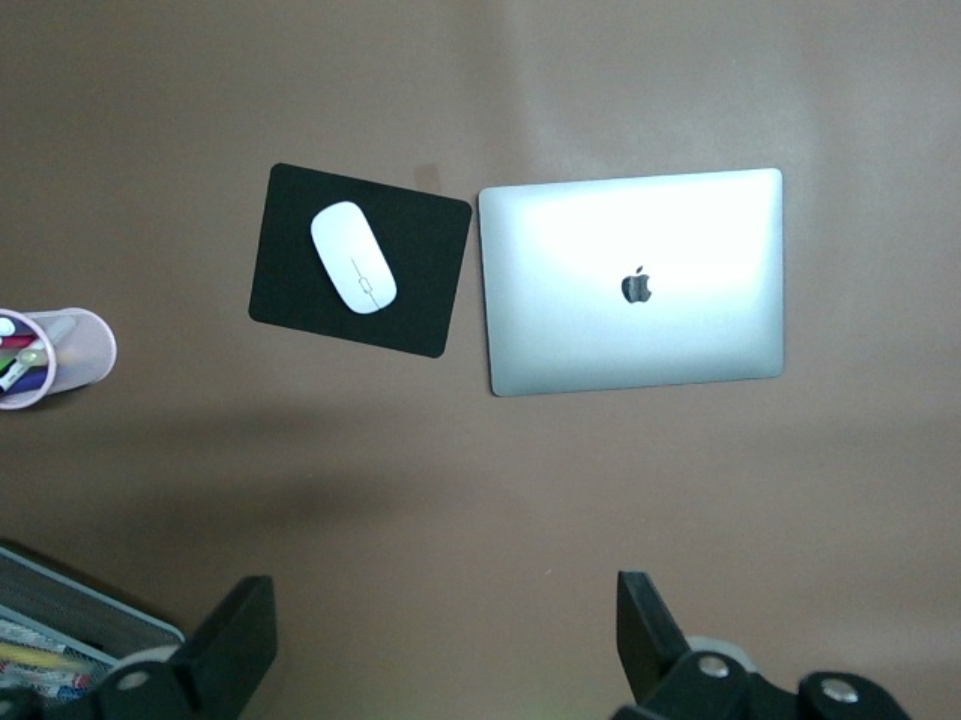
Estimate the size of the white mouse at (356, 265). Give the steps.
Actual size ≈ 11.1 cm
Edge pixels: (327, 207), (378, 309)
Apparent size = √((378 − 327)² + (309 − 207)²) = 114 px
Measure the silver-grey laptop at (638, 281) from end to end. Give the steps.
Actual size ≈ 29.8 cm
Edge pixels: (486, 292), (781, 272)
Apparent size = √((781 − 486)² + (292 − 272)²) = 296 px
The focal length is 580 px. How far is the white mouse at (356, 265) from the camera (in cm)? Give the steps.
Distance from the camera = focal length × actual size ÷ apparent size = 580 × 11.1 ÷ 114 = 56.5 cm
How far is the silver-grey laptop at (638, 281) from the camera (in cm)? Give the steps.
Distance from the camera = focal length × actual size ÷ apparent size = 580 × 29.8 ÷ 296 = 58.4 cm
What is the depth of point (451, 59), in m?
0.564
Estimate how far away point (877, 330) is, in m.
0.595
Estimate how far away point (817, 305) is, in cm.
59.2
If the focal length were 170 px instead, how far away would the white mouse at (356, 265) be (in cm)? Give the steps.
Distance from the camera = focal length × actual size ÷ apparent size = 170 × 11.1 ÷ 114 = 16.6 cm
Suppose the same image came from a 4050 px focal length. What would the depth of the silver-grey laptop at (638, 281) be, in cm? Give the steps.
Distance from the camera = focal length × actual size ÷ apparent size = 4050 × 29.8 ÷ 296 = 407.7 cm
